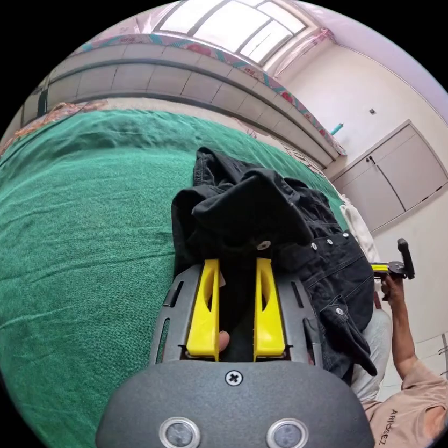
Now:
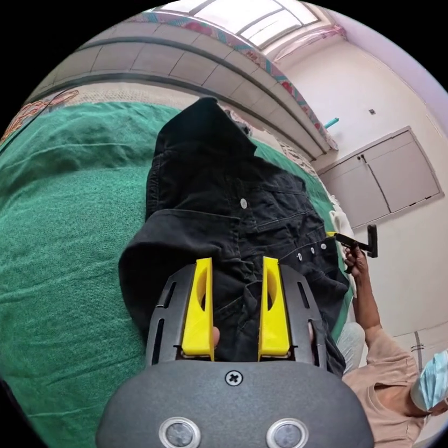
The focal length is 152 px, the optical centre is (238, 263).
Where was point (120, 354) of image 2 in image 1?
[118, 254]
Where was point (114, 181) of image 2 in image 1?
[143, 154]
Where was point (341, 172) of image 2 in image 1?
[352, 176]
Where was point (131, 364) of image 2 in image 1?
[124, 266]
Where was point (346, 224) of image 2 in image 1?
[358, 218]
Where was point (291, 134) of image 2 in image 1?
[299, 143]
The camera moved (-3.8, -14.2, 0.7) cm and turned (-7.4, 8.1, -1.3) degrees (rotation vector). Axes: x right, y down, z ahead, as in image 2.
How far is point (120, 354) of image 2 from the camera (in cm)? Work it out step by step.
Match in image 1: (118, 254)
Lens distortion: too large to triangulate
Depth by eye ≈ 12.8 cm
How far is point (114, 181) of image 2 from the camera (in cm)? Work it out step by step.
Match in image 1: (143, 154)
Lens distortion: too large to triangulate
Depth by eye ≈ 17.2 cm
